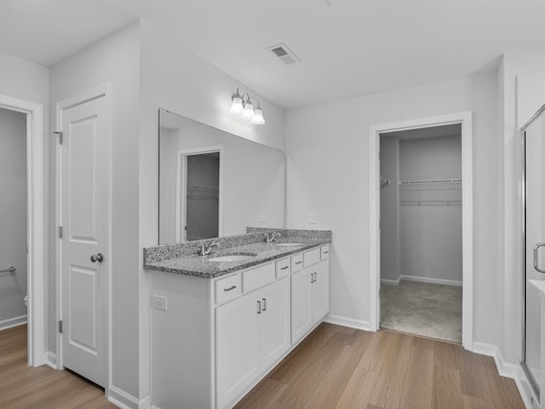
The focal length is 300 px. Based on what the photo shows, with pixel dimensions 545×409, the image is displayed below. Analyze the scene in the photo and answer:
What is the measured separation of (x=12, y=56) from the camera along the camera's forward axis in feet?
7.82

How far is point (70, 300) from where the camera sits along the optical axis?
238cm

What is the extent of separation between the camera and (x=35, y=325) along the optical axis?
8.27 feet

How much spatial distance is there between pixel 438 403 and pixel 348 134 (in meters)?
2.45

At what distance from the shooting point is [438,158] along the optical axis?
4.81 m

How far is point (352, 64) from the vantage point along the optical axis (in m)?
2.51

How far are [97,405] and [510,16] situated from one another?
359 cm

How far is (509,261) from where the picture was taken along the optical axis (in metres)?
2.22

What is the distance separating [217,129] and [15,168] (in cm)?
240

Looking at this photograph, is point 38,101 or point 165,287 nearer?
point 165,287

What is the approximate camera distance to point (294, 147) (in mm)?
3582

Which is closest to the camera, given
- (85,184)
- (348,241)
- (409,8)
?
(409,8)

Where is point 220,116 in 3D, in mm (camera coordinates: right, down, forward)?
(-438, -754, 2626)

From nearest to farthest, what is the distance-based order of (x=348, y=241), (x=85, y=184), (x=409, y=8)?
1. (x=409, y=8)
2. (x=85, y=184)
3. (x=348, y=241)

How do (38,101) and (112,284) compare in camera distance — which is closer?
(112,284)

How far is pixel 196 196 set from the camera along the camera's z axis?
2.45 meters

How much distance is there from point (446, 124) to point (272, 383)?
8.76 feet

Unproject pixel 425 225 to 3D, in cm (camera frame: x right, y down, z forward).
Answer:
(254, 35, 493)

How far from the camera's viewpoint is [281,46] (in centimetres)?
224

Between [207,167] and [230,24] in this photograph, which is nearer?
[230,24]

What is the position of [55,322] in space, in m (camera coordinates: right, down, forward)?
(-1.74, 0.94, 2.51)

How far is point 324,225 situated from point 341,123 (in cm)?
114

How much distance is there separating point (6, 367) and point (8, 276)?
1206 millimetres
